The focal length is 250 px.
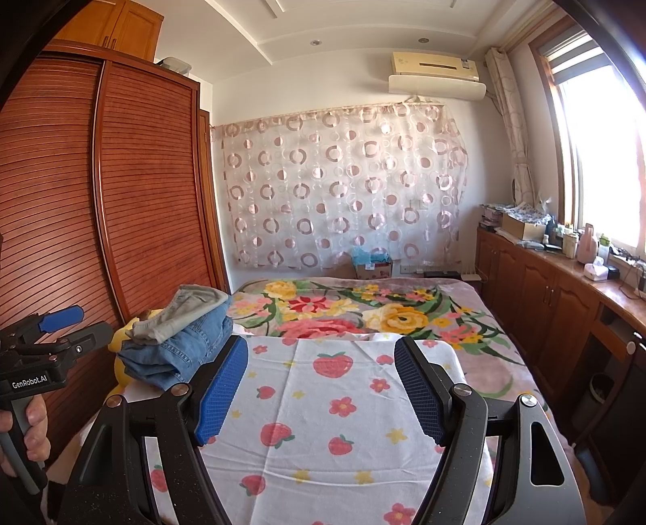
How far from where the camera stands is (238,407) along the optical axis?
377mm

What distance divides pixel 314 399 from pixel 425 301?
105.0 centimetres

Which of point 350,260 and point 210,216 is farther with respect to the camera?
point 350,260

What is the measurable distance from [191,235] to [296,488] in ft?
4.269

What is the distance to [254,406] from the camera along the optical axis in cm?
38.1

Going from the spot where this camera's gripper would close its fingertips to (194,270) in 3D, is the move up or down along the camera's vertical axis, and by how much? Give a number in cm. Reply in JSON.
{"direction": "up", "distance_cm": 9.1}

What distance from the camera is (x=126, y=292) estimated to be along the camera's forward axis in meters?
0.796

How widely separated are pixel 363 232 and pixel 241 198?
3.843 feet

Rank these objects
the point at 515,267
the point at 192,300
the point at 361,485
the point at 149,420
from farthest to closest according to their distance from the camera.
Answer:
the point at 515,267 → the point at 192,300 → the point at 361,485 → the point at 149,420

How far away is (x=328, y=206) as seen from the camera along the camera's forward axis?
211.8 cm

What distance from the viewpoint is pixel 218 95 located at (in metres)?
1.930

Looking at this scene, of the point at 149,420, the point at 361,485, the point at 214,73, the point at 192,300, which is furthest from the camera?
the point at 214,73

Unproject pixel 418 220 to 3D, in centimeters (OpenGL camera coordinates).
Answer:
(85.6, 51.3, -201.6)

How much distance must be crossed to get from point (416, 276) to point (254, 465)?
79.01 inches

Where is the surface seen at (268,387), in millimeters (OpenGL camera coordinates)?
(-90, -195, -424)

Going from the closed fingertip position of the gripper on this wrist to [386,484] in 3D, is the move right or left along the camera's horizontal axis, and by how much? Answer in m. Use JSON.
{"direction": "right", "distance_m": 0.083}

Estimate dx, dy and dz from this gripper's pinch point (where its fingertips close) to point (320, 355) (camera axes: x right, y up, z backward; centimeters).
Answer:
(0.3, -11.9, -37.9)

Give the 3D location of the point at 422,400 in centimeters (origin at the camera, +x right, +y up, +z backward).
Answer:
(4.0, -4.6, -8.4)

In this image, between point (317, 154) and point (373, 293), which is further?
point (317, 154)

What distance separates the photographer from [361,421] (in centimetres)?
33.5

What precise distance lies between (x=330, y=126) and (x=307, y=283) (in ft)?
4.527

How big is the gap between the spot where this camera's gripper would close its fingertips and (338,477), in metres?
0.246

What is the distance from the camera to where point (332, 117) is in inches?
72.64

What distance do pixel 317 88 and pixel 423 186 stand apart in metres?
1.288

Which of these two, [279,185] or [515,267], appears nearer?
[515,267]

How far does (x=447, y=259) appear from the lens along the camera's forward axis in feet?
6.748

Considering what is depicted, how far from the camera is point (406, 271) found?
212.6 centimetres
